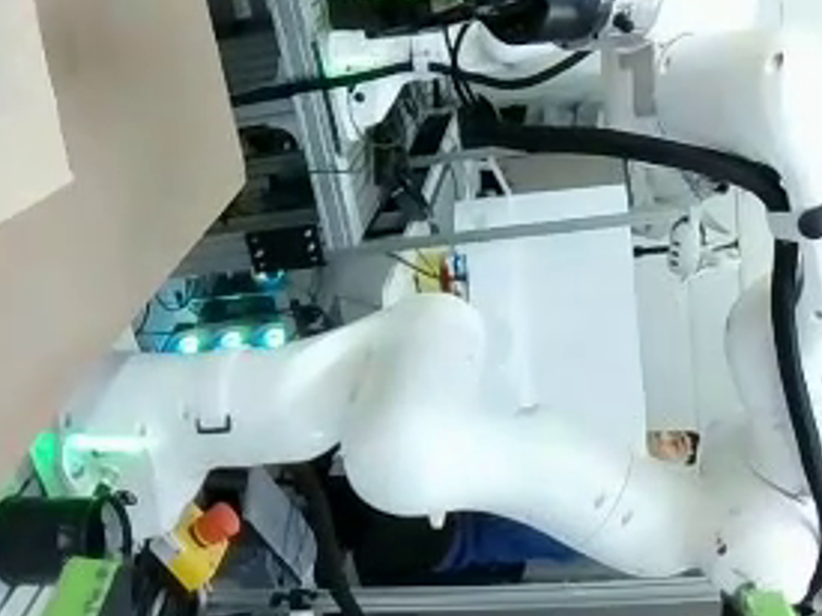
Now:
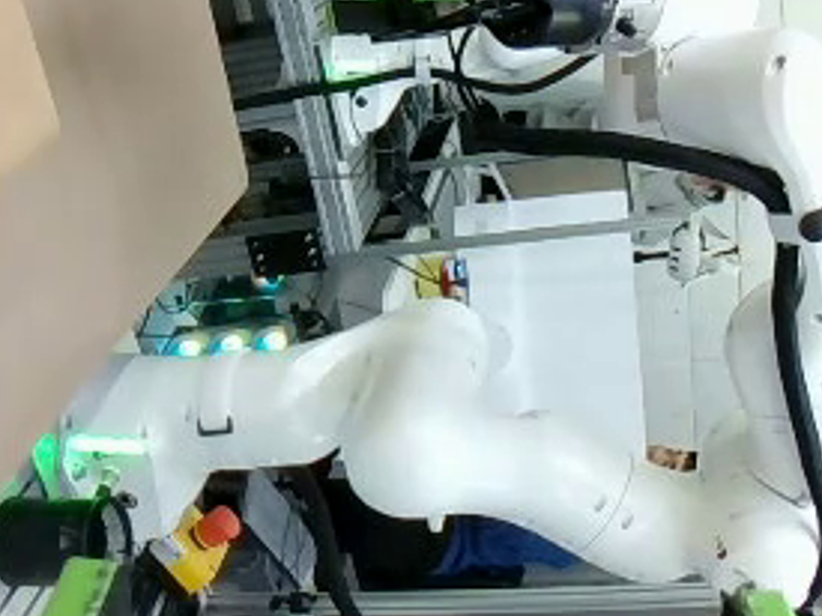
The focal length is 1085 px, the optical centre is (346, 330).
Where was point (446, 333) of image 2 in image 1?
[445, 329]
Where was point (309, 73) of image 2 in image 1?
[307, 68]
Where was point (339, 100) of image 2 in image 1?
[337, 95]
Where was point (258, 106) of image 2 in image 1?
[256, 102]
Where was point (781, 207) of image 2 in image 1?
[779, 205]
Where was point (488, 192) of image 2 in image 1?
[487, 187]
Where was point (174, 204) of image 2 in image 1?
[172, 202]
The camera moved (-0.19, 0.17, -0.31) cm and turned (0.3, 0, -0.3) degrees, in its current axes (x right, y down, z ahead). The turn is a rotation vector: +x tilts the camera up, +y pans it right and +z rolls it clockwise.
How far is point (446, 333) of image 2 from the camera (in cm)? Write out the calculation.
Same point in image 1: (445, 329)
Lens distortion: small
Without the rotation = (445, 329) rotated by (-0.3, 0, 0.3) degrees = (445, 335)
Disparity in y = 335 - 333 = 2 px, too small to triangulate
Depth ~ 95.8 cm
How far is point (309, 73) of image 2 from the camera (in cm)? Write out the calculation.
Same point in image 1: (307, 68)
Lens distortion: small
Without the rotation = (307, 68) rotated by (-0.3, 0, 0.3) degrees = (308, 74)
Disparity in x = 308 - 309 = -1 px, too small to triangulate
Depth ~ 190.2 cm
